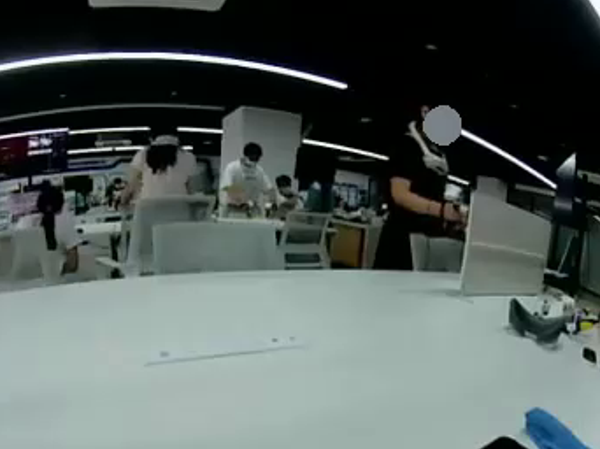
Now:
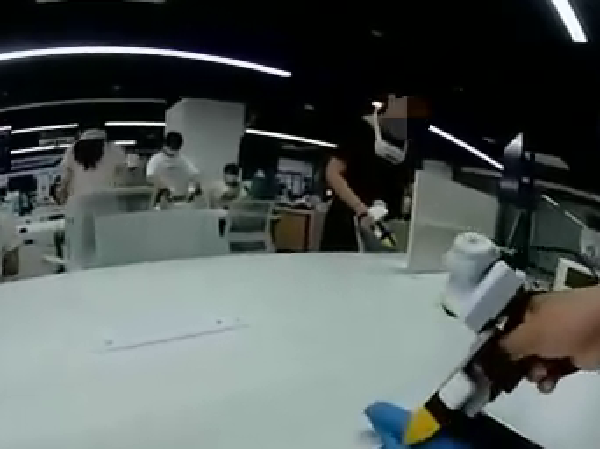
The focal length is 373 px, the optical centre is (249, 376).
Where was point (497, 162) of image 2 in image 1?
[550, 181]
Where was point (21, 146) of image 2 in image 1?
[78, 147]
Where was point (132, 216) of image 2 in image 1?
[189, 224]
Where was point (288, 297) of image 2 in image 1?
[342, 316]
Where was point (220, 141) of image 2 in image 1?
[277, 150]
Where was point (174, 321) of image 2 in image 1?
[229, 336]
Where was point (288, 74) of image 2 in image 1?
[345, 86]
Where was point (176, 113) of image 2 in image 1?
[233, 120]
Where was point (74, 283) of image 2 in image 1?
[128, 290]
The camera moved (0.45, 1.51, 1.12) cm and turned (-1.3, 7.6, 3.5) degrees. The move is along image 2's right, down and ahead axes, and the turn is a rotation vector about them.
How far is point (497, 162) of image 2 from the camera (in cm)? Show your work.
Same point in image 1: (550, 181)
Lens distortion: too large to triangulate
Estimated depth: about 384.7 cm
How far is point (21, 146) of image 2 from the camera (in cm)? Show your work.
Same point in image 1: (78, 147)
Lens distortion: too large to triangulate
Estimated depth: about 368.1 cm
